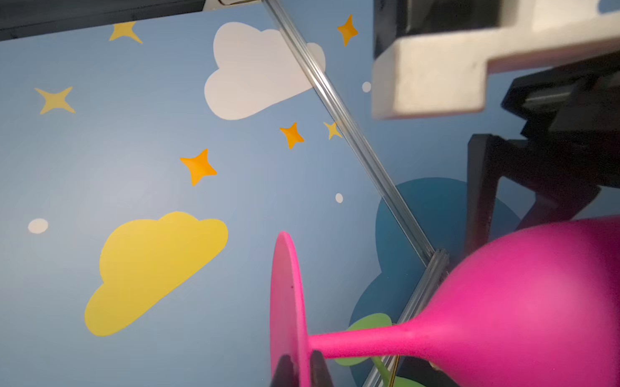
(1) what is distance of pixel <12, 79> to the camera
A rough figure will do.
Solution: 40 cm
(2) how far away is pixel <355, 292> from the camera in this shot
A rough figure will do.
Solution: 68 cm
(3) Can you tell how far pixel <313, 302> is from the camera? A rough figure will do.
Solution: 60 cm
(4) So how far away from us is pixel <56, 248> in this picture? A rough figure will do.
Solution: 38 cm
(5) Of pixel <362, 280> and pixel <137, 165>, which has the smaller depth?
Solution: pixel <137, 165>
(6) Given 100 cm, is pixel <181, 78> nearer the camera than that?
Solution: yes
(7) Q: distance between pixel <181, 78> and pixel <56, 248>? A rough figure will do.
Solution: 35 cm
(8) Estimate, in the real 3D scene, the distance from pixel <362, 280> to pixel <355, 292>. A rough figure will do.
Solution: 4 cm
